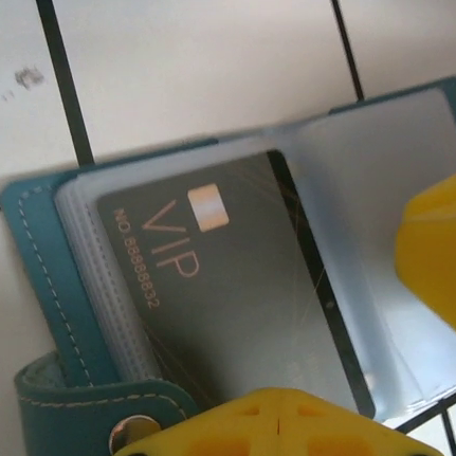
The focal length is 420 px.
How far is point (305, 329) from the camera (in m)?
0.12
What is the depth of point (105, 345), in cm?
9.9
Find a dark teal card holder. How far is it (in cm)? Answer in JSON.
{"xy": [74, 397], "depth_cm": 7.5}
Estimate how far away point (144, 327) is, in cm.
9.9
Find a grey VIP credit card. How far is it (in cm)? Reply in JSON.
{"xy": [217, 254], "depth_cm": 11.0}
